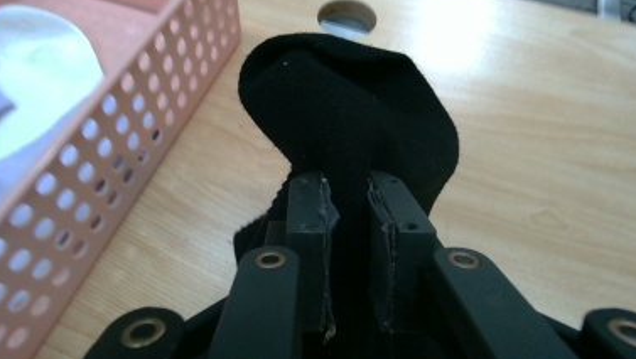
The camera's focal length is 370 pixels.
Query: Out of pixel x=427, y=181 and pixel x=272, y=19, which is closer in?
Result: Pixel x=427, y=181 sits closer.
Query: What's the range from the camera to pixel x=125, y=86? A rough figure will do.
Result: The camera is 18 centimetres from pixel x=125, y=86.
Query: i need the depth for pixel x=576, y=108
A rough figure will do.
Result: That's 27 centimetres.
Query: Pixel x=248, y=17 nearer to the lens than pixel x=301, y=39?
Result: No
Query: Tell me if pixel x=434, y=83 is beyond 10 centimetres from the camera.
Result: Yes
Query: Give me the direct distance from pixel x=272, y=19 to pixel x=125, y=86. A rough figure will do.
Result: That's roughly 16 centimetres.
